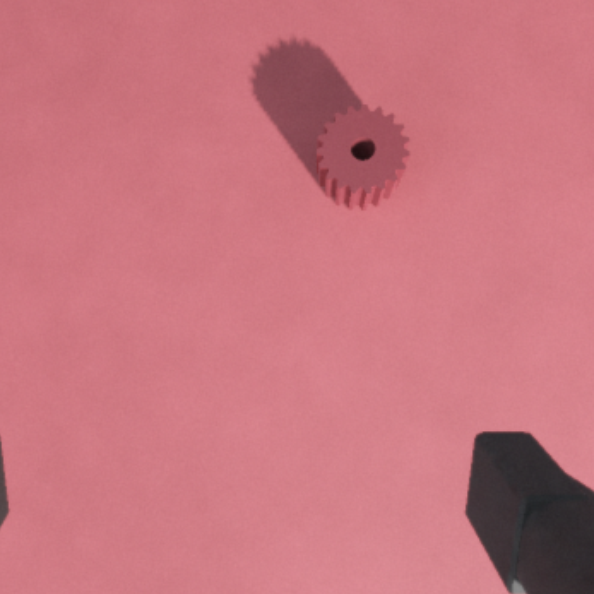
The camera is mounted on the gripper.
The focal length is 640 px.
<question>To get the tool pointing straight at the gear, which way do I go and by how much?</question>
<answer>Right 3.7 cm and up 3.9 cm.</answer>
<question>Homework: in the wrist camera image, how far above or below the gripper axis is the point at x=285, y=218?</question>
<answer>Up 1.5 cm.</answer>
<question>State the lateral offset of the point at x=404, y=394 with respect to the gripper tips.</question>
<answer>Right 5.1 cm.</answer>
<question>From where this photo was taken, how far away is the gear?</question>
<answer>19.4 cm.</answer>
